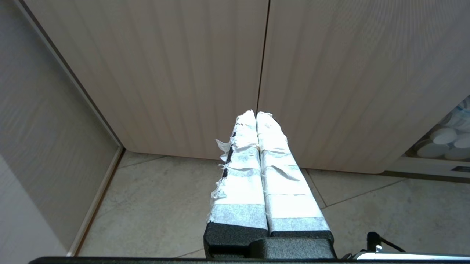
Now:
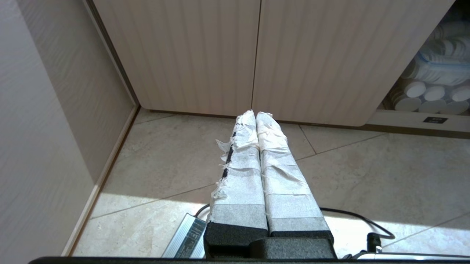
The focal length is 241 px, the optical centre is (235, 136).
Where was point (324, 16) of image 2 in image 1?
[344, 68]
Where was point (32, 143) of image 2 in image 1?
out of view
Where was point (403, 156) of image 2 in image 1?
[427, 209]
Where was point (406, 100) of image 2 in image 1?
[431, 145]
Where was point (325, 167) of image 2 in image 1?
[338, 223]
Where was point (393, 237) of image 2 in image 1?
out of view
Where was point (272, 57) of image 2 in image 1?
[277, 108]
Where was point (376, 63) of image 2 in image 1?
[404, 117]
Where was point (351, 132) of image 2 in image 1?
[365, 178]
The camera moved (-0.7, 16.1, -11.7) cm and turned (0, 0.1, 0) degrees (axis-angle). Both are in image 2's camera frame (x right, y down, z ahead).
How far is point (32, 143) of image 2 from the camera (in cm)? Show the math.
Match in image 1: out of view, so can't triangulate
Estimated depth ≈ 53.7 cm
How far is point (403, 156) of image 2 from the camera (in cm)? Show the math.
Match in image 1: (427, 209)
Lens distortion: small
Without the rotation = (427, 209) rotated by (0, -0.1, 0) degrees = (426, 209)
Disparity in y = 209 − 156 = 53 px
Pixels from centre = 209 − 136 = 73 px
Depth = (focal length × move down − pixels from centre × move ahead) ÷ disparity = (241 × 16.1 − 73 × (-11.7)) ÷ 53 = (3880.1 − (-854.1)) ÷ 53 = 4734.2 ÷ 53 = 89.3 cm
